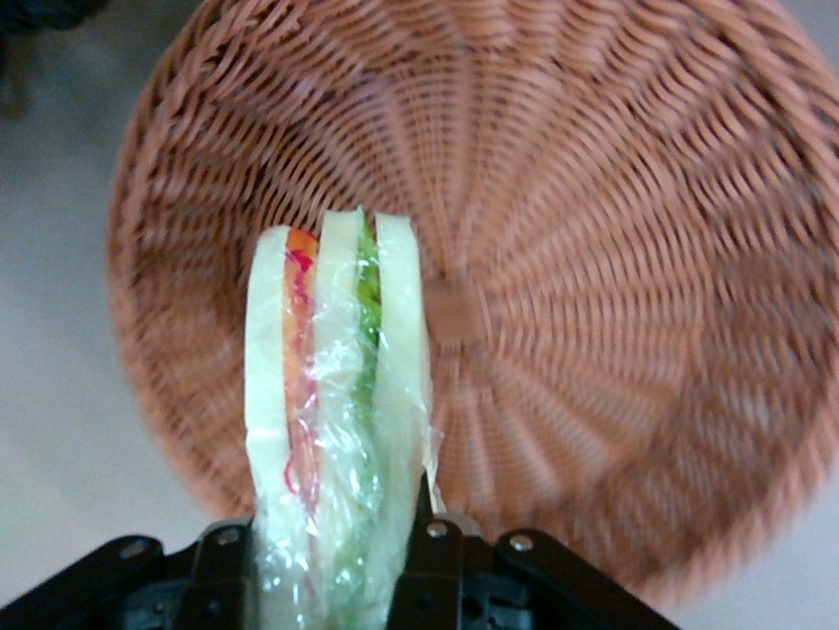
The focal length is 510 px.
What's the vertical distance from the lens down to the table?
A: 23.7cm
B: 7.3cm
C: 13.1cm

A: 23.7cm

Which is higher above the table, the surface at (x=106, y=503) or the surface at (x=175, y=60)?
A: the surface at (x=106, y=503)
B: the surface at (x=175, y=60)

B: the surface at (x=175, y=60)

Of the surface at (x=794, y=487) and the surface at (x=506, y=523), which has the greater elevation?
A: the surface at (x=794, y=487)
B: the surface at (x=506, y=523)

A: the surface at (x=794, y=487)

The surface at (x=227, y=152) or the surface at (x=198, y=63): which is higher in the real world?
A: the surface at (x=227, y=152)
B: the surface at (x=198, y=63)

B: the surface at (x=198, y=63)

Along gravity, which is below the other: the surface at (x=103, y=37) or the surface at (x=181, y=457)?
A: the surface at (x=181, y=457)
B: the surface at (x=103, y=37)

B: the surface at (x=103, y=37)

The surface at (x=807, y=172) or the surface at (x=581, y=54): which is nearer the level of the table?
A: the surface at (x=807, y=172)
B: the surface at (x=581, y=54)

B: the surface at (x=581, y=54)

